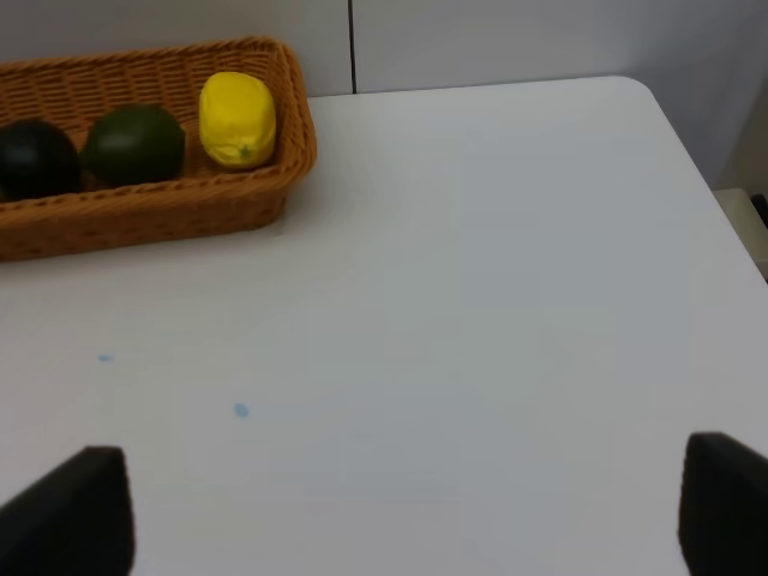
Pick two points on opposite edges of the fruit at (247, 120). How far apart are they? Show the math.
True size ~ 5.6 cm
Edge pixels: (199, 120), (275, 120)
Size in the image = 275 - 199 = 76 px
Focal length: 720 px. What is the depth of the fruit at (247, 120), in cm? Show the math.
Depth = focal length * true size / size in the image = 720 * 5.6 / 76 = 53.1 cm
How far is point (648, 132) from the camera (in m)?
0.632
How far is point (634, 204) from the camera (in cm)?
56.9
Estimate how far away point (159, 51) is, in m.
0.600
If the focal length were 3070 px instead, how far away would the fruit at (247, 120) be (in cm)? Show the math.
Depth = focal length * true size / size in the image = 3070 * 5.6 / 76 = 226.2 cm
